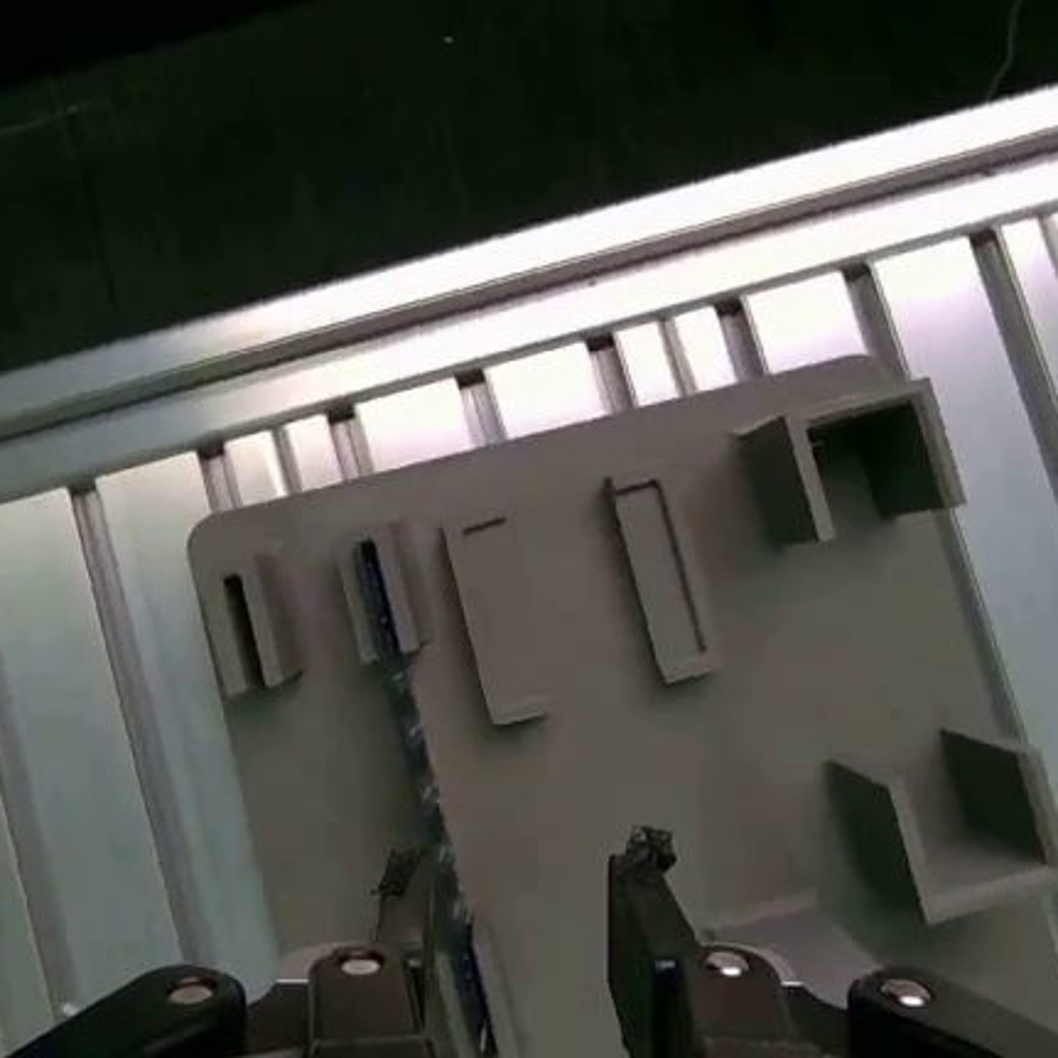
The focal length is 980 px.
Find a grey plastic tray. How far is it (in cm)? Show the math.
Pixel: (681, 617)
Edges: (264, 865), (989, 686)
Span in the image = sqrt((989 - 264)**2 + (865 - 686)**2) = 747 px
Physical span ~ 20.8 cm
Distance = focal length * physical span / span in the image = 980 * 20.8 / 747 = 27.3 cm
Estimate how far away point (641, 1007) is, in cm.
12.0
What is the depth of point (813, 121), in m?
1.134
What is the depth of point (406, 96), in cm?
113.1
